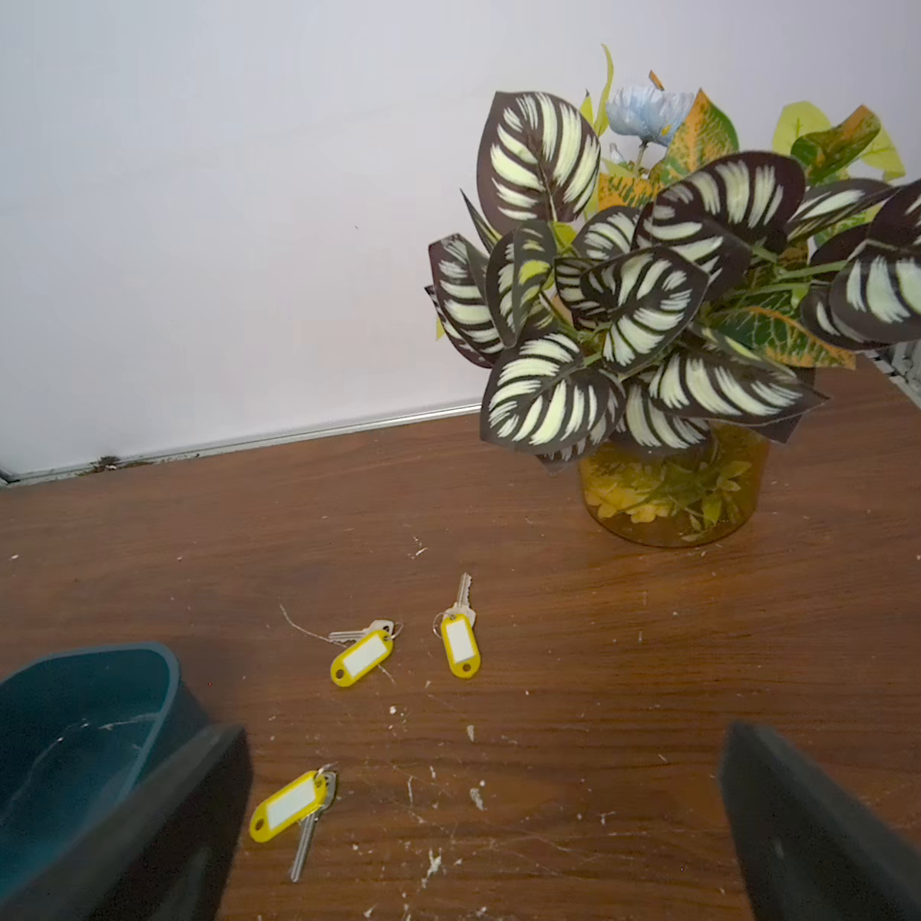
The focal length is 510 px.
With the camera turning leftward, would whatever is at the centre of the current view leave the shot later or earlier than the potted plant?
Later
Suppose someone insists the yellow-tagged key at (371, 650) is not farther from the camera than the potted plant. Are they right or wrong?
Wrong
If the image were rotated 180 degrees, which side would the potted plant be on, right or left?
Left
From the camera's view, to sweep the yellow-tagged key at (371, 650) away from the gripper, do you sweep to the left?
Yes
